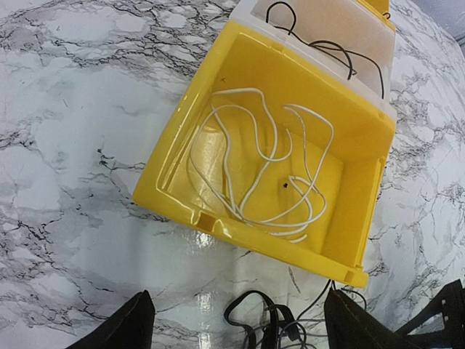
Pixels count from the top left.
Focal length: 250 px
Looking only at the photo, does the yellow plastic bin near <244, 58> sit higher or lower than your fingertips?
The yellow plastic bin near <244, 58> is higher in the photo.

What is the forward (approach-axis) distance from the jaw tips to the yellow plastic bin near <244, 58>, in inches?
Close to 4.0 in.

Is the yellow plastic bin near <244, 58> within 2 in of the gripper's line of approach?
No

